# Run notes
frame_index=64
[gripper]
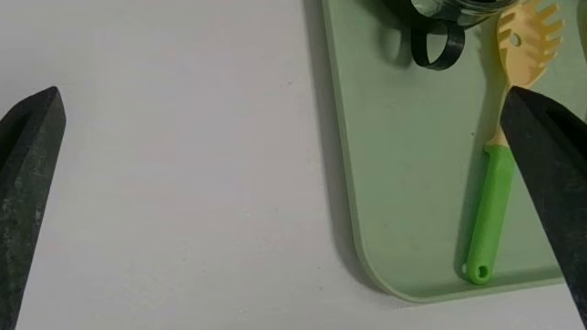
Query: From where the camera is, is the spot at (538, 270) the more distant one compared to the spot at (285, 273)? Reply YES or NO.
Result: YES
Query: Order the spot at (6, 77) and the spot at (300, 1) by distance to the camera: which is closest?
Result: the spot at (6, 77)
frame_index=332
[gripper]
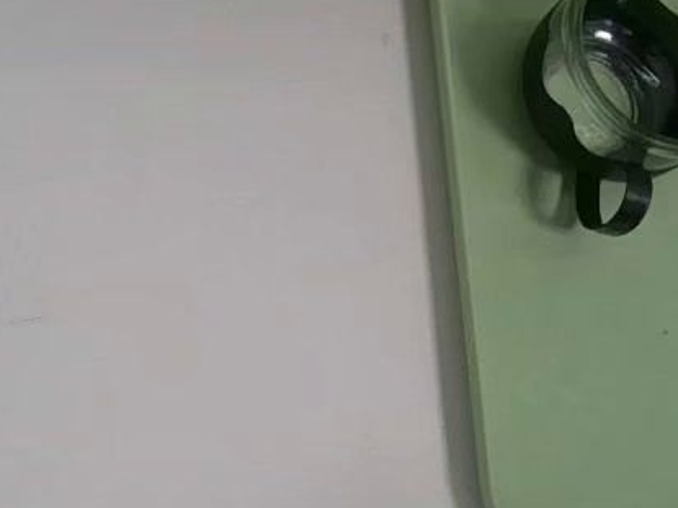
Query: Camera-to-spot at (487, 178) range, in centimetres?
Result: I'd estimate 39.4 centimetres.
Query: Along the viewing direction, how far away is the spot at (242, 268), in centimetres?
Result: 35.7 centimetres or so.
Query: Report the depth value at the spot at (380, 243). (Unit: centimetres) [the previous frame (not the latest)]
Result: Around 31.5 centimetres.
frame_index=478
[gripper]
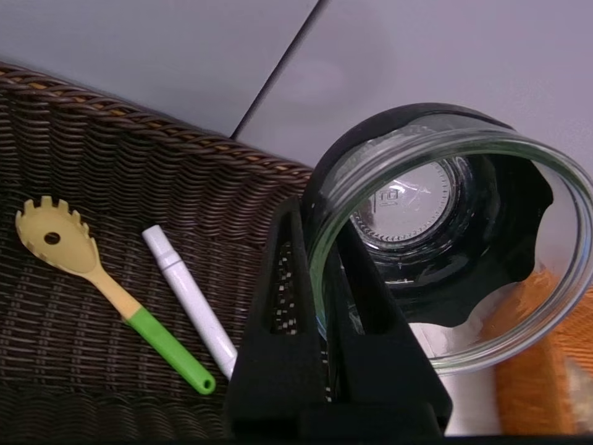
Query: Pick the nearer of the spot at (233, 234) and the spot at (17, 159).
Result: I'd say the spot at (17, 159).
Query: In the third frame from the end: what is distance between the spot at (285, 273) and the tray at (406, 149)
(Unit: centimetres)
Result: Around 9.6 centimetres, point to point.
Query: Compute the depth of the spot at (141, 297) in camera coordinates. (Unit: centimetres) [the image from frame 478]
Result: About 28.3 centimetres.
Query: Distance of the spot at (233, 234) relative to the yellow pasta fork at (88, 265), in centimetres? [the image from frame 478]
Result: Around 11.0 centimetres.
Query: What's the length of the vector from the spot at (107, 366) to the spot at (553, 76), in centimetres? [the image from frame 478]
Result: The distance is about 31.0 centimetres.
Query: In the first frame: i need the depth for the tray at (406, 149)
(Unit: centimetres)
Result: Estimated at 33.0 centimetres.
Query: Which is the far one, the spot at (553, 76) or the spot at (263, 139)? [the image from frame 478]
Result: The spot at (263, 139) is the more distant one.
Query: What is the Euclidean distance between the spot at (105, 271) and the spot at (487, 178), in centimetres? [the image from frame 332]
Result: 14.5 centimetres or so.
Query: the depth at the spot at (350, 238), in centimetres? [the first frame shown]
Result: It's roughly 31.1 centimetres from the lens.
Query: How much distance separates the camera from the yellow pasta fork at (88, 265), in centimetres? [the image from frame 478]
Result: Close to 26.4 centimetres.
